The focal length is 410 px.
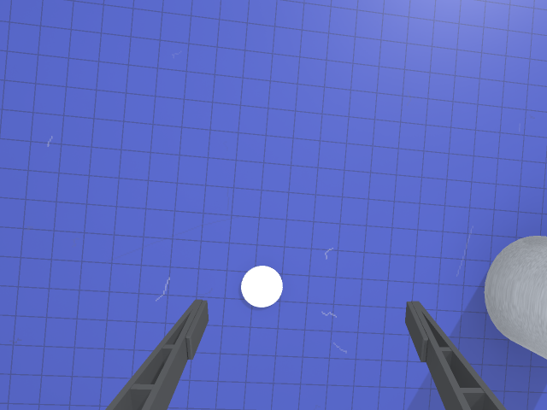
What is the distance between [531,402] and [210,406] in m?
0.196

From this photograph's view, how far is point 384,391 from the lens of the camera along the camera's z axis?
0.802 feet

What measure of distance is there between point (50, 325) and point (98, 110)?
12.2 centimetres

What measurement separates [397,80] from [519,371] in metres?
0.194

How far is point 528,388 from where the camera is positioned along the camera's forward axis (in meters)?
0.248

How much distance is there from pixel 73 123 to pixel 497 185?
0.822 ft

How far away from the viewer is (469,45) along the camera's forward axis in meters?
0.247

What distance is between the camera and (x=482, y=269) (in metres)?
0.247

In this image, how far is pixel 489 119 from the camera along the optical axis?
0.247 metres

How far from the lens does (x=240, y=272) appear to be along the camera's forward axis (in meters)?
0.241

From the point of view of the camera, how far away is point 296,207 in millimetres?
242

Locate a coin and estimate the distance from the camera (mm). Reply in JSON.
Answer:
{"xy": [261, 286], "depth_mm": 239}

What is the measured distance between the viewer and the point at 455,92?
24.6cm

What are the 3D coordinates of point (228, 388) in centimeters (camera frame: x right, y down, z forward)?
(-2.5, 10.5, 24.0)

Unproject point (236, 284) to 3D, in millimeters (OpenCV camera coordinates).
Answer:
(-21, 46, 241)
